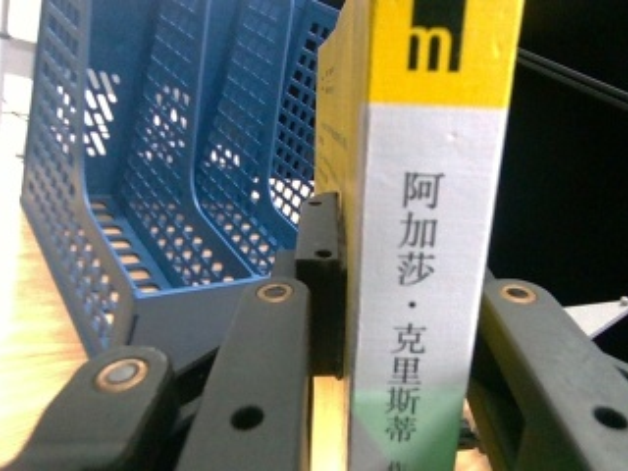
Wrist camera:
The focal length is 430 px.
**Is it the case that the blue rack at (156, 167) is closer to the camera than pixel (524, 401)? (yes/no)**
no

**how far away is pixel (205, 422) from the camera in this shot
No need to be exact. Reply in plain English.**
2in.

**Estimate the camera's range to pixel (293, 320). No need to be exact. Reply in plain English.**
That's 3in.

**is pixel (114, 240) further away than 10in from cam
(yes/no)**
yes

